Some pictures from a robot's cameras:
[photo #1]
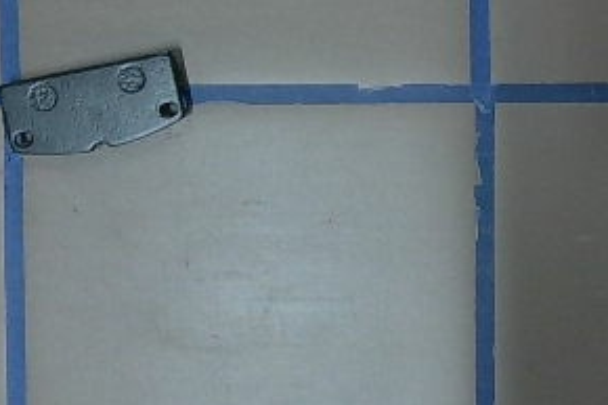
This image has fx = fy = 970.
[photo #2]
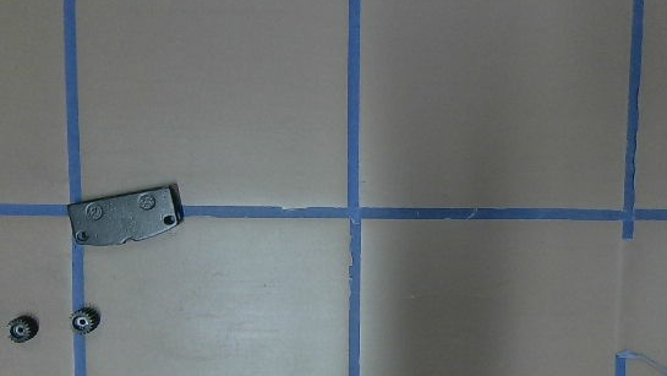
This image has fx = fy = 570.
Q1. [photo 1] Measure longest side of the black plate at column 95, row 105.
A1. 9.4 cm

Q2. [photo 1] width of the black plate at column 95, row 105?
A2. 4.0 cm

